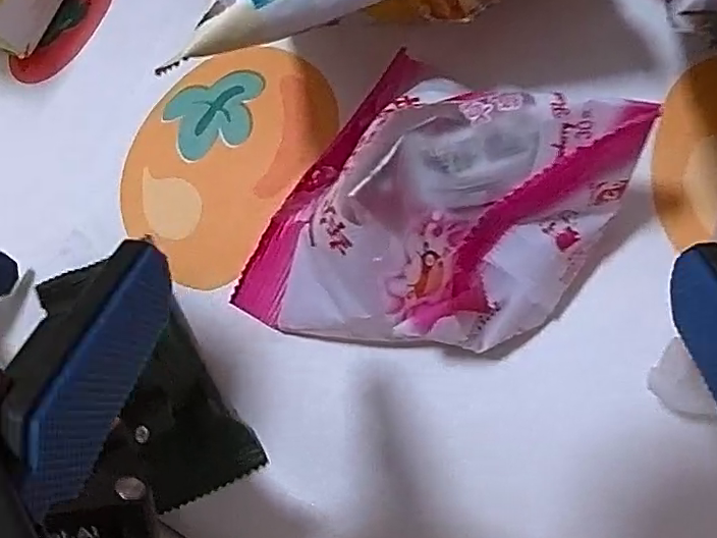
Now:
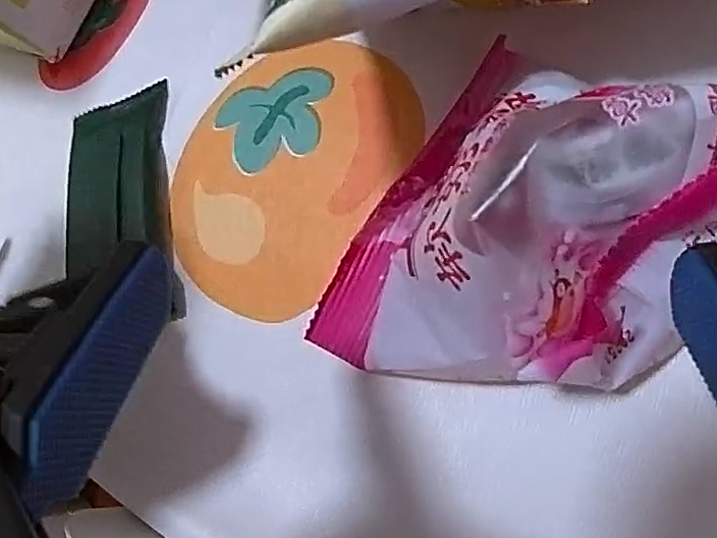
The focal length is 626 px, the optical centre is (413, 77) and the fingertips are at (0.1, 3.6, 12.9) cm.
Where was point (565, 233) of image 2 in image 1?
[433, 214]
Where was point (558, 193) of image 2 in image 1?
[427, 179]
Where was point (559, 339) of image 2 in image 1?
[430, 303]
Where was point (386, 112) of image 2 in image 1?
[307, 110]
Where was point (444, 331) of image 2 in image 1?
[338, 294]
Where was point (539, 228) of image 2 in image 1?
[409, 208]
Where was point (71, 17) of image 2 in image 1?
[40, 17]
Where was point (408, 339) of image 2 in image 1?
[311, 302]
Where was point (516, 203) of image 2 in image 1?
[393, 187]
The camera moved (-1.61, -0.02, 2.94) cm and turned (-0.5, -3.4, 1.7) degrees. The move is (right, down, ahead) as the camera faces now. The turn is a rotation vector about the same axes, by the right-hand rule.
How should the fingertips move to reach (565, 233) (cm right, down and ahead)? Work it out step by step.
Match in image 1: (433, 214)
Lens distortion: small
Corrected for the turn = (433, 214) rotated by (0.5, 3.4, -1.7) degrees = (474, 208)
Disparity in x = 474 - 565 = -91 px
Pixels from centre = 474 - 413 = 61 px
Depth = (focal length * move right - pixels from centre * move ahead) / disparity = (626 * (-1.61) - 61 * 2.94) / (-91) = (-1007.86 - 179.34) / (-91) = -1187.2 / (-91) = 13.0 cm
Right of the camera: about 3.3 cm
Down from the camera: about 3.4 cm
Offset = (right, down, depth) - fingertips = (3.3, 3.4, 13.0) - (0.1, 3.6, 12.9) = (3.2, -0.2, 0.1) cm
Between the fingers? maybe
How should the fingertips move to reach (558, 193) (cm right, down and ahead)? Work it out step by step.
Match in image 1: (427, 179)
Lens distortion: small
Corrected for the turn = (427, 179) rotated by (0.5, 3.4, -1.7) degrees = (467, 173)
Disparity in x = 467 - 558 = -91 px
Pixels from centre = 467 - 413 = 54 px
Depth = (focal length * move right - pixels from centre * move ahead) / disparity = (626 * (-1.61) - 54 * 2.94) / (-91) = (-1007.86 - 158.76) / (-91) = -1166.62 / (-91) = 12.8 cm
Right of the camera: about 3.1 cm
Down from the camera: about 2.5 cm
Offset = (right, down, depth) - fingertips = (3.1, 2.5, 12.8) - (0.1, 3.6, 12.9) = (3.0, -1.1, -0.1) cm
Between the fingers? maybe
